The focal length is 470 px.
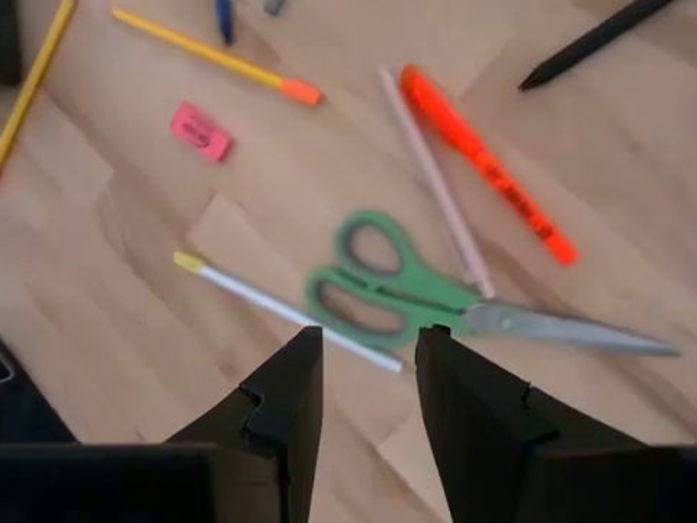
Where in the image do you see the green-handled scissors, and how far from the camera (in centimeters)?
(429, 297), 26.9 centimeters

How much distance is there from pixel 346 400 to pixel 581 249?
0.161 m

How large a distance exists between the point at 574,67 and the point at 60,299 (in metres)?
0.392

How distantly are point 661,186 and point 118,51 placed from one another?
13.94 inches

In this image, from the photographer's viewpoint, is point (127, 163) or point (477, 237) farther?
point (127, 163)

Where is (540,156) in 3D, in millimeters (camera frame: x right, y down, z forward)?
(101, -55, 252)

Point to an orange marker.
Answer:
(487, 166)

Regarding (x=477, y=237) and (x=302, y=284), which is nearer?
(x=477, y=237)

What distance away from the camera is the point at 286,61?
29.4 cm

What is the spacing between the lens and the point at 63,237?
1.197ft

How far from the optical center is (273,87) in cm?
29.7

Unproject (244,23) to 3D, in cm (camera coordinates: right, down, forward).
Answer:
(-6.7, -15.3, 30.1)

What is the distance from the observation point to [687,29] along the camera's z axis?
0.229m

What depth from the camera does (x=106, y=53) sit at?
338 millimetres

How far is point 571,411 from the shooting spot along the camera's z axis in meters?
0.069

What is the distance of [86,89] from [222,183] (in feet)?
0.461

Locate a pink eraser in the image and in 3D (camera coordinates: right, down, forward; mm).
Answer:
[202,131], at (-97, -86, 310)

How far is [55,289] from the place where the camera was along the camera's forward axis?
37.2 centimetres

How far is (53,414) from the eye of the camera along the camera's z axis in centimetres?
38.4

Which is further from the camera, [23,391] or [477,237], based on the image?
[23,391]
